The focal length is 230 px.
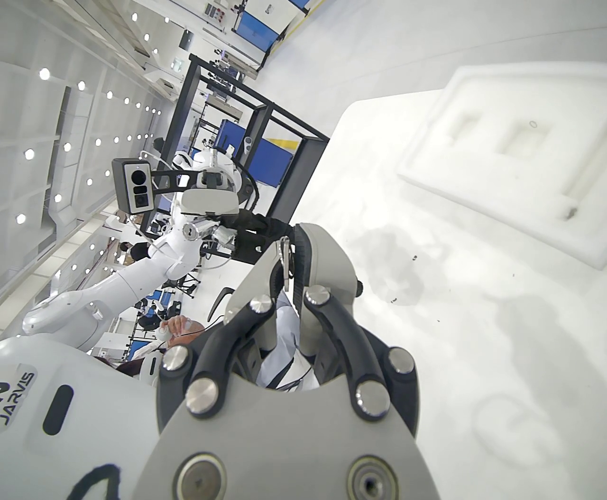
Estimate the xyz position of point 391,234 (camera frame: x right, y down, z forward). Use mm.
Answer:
(191, -13, 446)

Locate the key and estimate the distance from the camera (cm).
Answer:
[285,264], 11.3 cm

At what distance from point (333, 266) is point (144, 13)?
821.5 centimetres

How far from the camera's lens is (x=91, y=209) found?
5925 millimetres

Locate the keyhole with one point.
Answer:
(189, 231)

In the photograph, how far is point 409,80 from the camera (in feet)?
4.68

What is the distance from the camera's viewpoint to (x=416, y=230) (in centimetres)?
40.2

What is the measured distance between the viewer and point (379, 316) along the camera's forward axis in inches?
16.36

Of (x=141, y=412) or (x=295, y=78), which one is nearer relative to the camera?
(x=141, y=412)

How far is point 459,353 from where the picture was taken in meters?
0.29

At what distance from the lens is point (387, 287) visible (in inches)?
16.49

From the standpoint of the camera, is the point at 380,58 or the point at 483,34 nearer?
the point at 483,34

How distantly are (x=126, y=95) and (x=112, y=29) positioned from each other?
1.50 meters

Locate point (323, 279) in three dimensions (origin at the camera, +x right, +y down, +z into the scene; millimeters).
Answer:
(12, 17, 100)

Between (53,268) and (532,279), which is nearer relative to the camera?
(532,279)

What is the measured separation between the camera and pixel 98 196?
19.794ft

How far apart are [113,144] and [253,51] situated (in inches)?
174.73

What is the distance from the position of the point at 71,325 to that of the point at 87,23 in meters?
6.38

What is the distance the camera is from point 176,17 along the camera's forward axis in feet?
14.33
